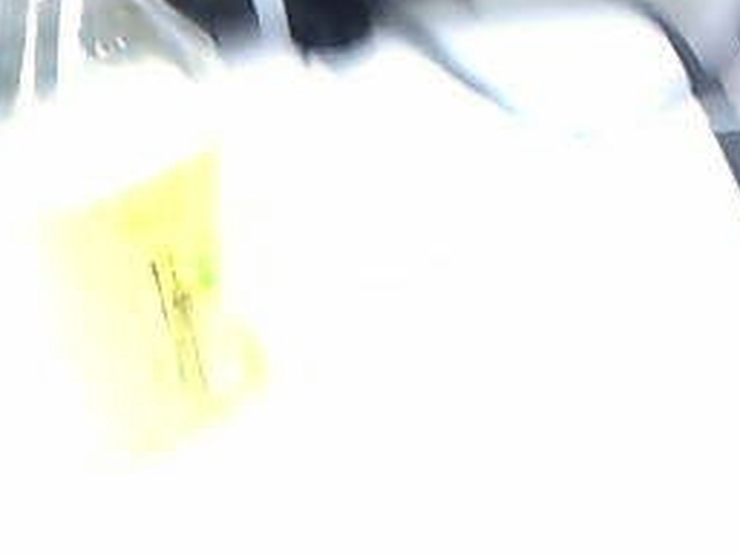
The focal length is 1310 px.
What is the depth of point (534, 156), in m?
0.492
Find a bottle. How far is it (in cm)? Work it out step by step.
Pixel: (82, 84)
Opposite edges: (4, 189), (215, 96)
Apparent size = √((215 - 4)² + (189 - 96)²) = 231 px
Actual size ≈ 5.2 cm
Distance = focal length × actual size / apparent size = 1310 × 5.2 / 231 = 29.5 cm
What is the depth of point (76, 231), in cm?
29.4
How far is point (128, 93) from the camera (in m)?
0.293
